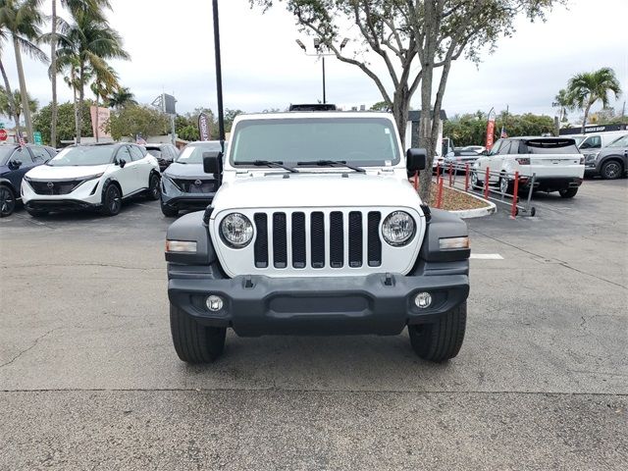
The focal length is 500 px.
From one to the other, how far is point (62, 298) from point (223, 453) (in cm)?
359

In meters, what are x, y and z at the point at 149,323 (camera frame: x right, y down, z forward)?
(-1.56, 0.83, 4.71)

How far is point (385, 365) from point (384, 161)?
5.83 ft

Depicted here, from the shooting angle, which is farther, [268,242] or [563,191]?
[563,191]

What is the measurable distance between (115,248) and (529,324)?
6324mm

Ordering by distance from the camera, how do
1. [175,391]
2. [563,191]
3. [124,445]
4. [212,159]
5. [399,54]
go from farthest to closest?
[399,54] → [563,191] → [212,159] → [175,391] → [124,445]

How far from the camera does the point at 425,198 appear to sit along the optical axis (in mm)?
11383

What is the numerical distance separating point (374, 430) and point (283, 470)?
2.09ft

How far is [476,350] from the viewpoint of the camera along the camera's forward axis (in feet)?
13.3

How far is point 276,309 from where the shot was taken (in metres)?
3.04

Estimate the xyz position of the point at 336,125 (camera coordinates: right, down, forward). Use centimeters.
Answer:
(20, -102, 460)

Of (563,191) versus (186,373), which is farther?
(563,191)

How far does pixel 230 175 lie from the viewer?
4.36m

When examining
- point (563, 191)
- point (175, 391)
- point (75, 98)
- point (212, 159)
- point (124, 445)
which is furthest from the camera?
point (75, 98)

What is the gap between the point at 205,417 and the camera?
311 centimetres

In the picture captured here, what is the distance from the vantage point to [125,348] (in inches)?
163

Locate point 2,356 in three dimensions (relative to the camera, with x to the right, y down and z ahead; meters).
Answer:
(-2.50, 0.97, 4.00)

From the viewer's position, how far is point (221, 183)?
14.7ft

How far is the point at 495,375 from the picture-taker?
3.63 metres

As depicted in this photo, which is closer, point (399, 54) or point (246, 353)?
point (246, 353)

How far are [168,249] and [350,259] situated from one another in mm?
1200

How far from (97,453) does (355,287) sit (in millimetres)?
1721

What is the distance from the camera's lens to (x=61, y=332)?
14.8 ft
